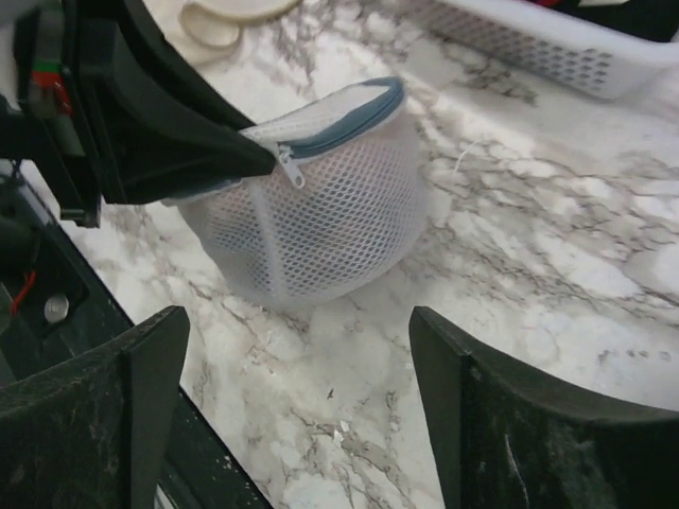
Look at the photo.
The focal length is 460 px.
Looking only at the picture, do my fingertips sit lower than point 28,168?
yes
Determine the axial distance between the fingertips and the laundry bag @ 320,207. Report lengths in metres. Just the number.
0.11
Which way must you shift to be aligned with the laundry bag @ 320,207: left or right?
right
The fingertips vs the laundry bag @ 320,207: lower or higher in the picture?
lower
